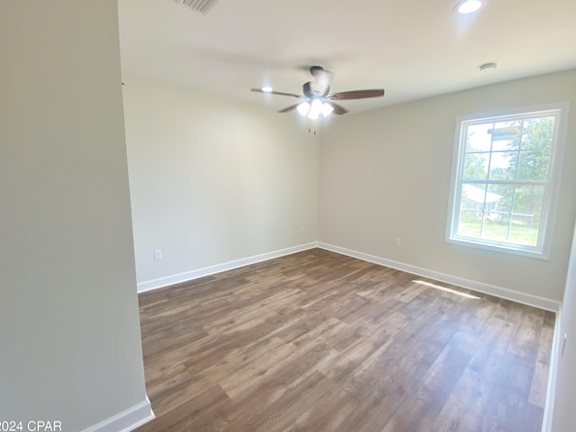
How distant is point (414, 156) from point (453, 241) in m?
1.35

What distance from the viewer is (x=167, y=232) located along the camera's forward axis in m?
3.48

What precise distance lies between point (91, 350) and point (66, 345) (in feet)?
0.39

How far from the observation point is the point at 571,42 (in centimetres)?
204

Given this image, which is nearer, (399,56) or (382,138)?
(399,56)

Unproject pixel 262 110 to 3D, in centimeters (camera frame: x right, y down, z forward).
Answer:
(-42, -174, 424)

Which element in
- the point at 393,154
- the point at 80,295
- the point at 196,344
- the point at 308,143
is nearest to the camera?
the point at 80,295

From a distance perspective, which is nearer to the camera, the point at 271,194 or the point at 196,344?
the point at 196,344

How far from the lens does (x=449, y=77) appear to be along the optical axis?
283 cm

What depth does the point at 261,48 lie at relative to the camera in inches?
90.1

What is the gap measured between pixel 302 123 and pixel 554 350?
4438 millimetres

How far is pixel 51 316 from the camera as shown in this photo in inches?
50.5

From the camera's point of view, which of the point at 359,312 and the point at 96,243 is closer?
the point at 96,243

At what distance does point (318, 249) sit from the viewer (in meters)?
5.29

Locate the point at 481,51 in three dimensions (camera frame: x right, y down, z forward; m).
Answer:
(1.73, -1.46, 2.23)

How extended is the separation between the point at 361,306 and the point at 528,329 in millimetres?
1609

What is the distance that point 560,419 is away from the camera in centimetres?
109

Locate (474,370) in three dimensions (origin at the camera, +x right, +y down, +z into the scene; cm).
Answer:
(148, 122, 199)

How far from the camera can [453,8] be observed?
1672 mm

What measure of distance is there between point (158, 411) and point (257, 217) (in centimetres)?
303

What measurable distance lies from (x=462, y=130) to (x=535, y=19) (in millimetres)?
1699

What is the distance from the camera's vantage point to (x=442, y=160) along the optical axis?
3549 millimetres

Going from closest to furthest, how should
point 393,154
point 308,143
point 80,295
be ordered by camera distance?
point 80,295
point 393,154
point 308,143
